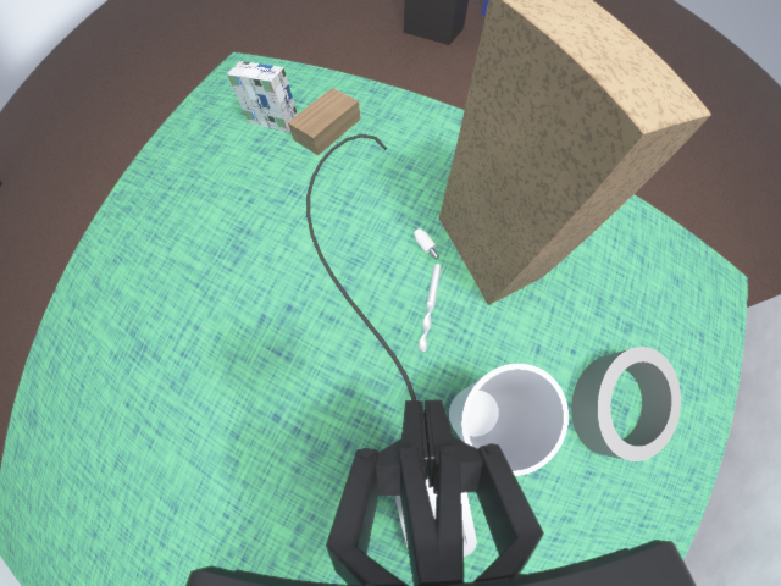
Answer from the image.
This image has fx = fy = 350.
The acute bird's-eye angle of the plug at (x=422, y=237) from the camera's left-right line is 57°.
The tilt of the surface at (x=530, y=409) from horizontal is 85°.
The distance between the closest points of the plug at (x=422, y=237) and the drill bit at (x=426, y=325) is 0.4 cm.
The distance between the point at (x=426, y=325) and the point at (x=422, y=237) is 8.2 cm.
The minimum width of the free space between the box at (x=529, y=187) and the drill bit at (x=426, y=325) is 2.3 cm.
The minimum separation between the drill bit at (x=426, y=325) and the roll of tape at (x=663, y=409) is 14.9 cm.
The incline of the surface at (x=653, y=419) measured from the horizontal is 90°.
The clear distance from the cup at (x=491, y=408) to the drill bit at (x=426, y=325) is 4.7 cm.
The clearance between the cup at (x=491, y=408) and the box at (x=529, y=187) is 6.5 cm.
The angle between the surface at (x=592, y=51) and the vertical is 90°.
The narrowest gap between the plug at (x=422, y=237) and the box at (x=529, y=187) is 1.8 cm.
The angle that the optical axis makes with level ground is 73°.
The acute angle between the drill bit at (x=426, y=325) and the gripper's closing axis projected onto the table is 78°.
